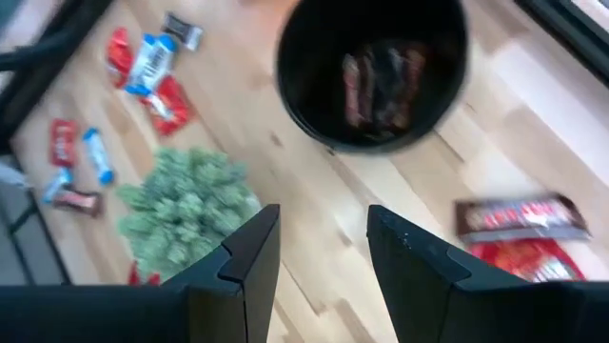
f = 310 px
- Suppose the dark brown candy located at (542, 217) gets towed away from the red candy located at (166, 103). Which side of the dark brown candy located at (542, 217) is at the back, left or right?
= left
- From the camera's view, which side of the red sweet located at (62, 151) faces away from the dark brown candy located at (542, 217), left or right, so a sideways reach there won't hit the dark brown candy located at (542, 217)?
= left
- If the gripper were directly over the red candy located at (166, 103) but should be over the red sweet located at (62, 151), which way should it shift to correct the error, left or right?
= left
- If the camera may only move in a straight line, which of the dark brown candy located at (542, 217) or the red sweet located at (62, 151) is the shorter trip to bump?
= the dark brown candy
